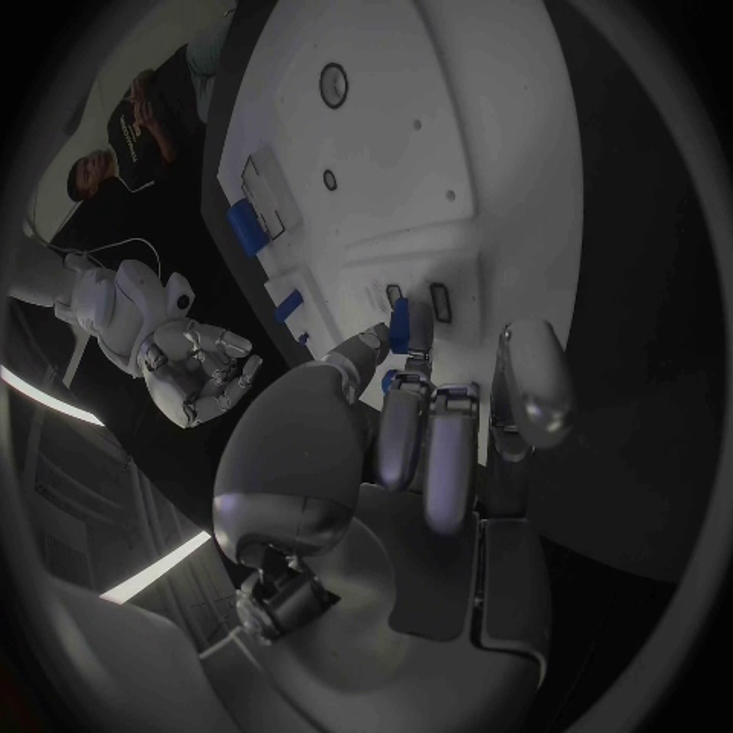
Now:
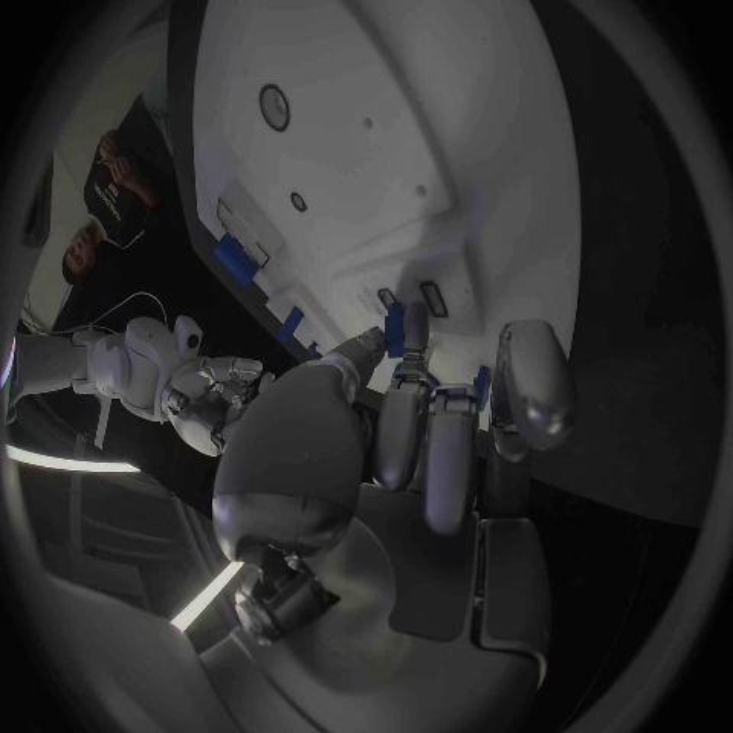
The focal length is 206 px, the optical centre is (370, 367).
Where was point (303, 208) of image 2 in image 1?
[333, 187]
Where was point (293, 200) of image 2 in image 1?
[325, 178]
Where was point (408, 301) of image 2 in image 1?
[416, 300]
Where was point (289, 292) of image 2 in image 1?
[293, 274]
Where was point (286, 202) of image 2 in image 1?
[317, 178]
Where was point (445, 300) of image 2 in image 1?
[451, 304]
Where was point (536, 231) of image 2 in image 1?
[543, 255]
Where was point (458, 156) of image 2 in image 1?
[487, 176]
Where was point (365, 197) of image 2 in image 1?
[398, 190]
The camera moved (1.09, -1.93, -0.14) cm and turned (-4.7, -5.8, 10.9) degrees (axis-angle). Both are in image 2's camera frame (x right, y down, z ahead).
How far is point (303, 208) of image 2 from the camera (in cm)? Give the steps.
Same point in image 1: (333, 187)
Lens distortion: too large to triangulate
Depth by eye ~ 11.5 cm
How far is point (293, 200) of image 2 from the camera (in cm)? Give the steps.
Same point in image 1: (325, 178)
Lens distortion: too large to triangulate
Depth by eye ~ 11.2 cm
